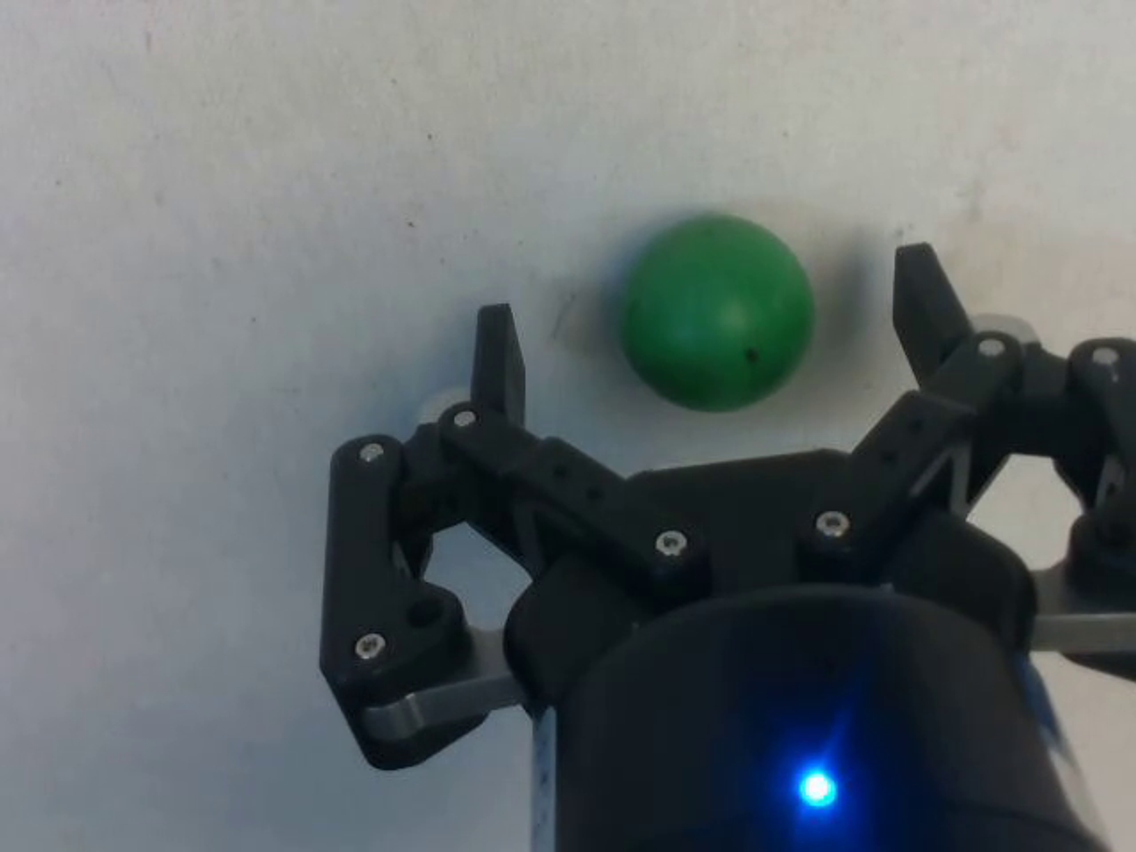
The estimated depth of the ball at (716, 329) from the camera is 21.9 centimeters.
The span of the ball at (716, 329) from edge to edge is 4.0 centimeters.
